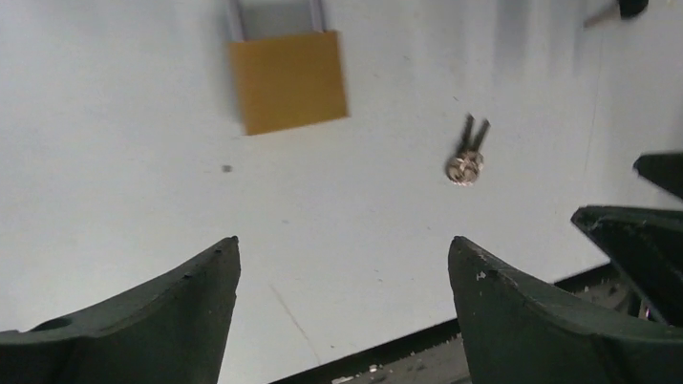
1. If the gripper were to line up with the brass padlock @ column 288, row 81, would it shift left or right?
Left.
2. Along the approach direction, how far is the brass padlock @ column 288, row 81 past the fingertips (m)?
About 0.094 meters.
